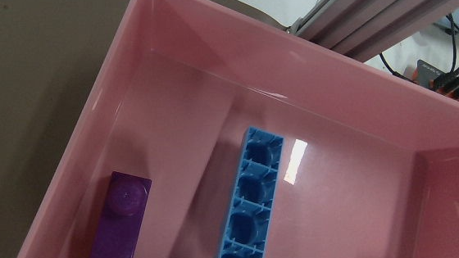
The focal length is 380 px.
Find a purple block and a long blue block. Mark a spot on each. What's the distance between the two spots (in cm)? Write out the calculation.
Purple block: pixel (117, 233), depth ≈ 27.7 cm
Long blue block: pixel (247, 221), depth ≈ 30.3 cm
Offset across the image ≈ 9.7 cm
Depth offset = 30.3 − 27.7 = 2.6 cm
Straight-line distance = √(offset across the image² + depth offset²) = √(9.7² + 2.6²) = 10.0 cm
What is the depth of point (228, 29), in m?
0.29
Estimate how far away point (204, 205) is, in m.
0.33
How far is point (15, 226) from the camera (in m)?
0.30
